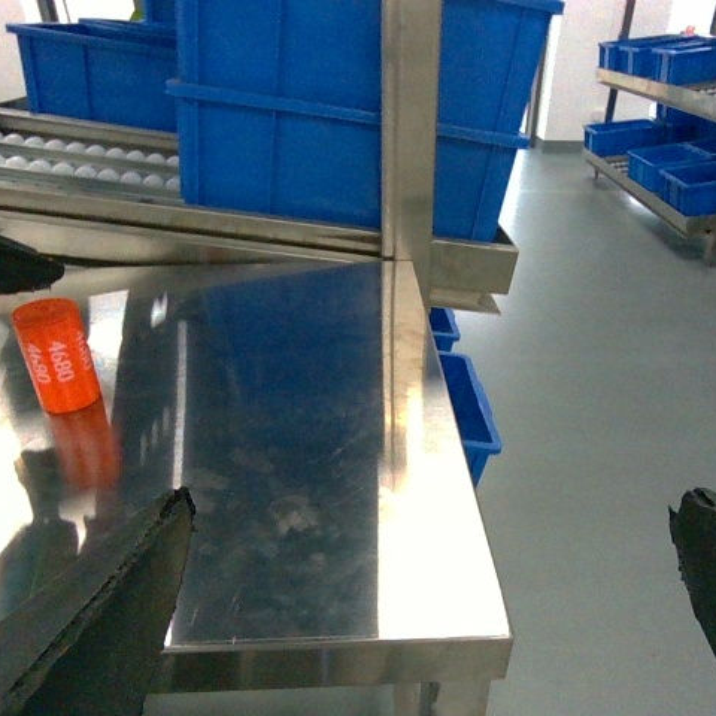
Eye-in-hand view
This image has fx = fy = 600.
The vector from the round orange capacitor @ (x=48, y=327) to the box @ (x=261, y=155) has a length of 0.459m.
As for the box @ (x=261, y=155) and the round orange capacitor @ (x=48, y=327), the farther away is the box.
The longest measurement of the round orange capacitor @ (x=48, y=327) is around 0.090m.
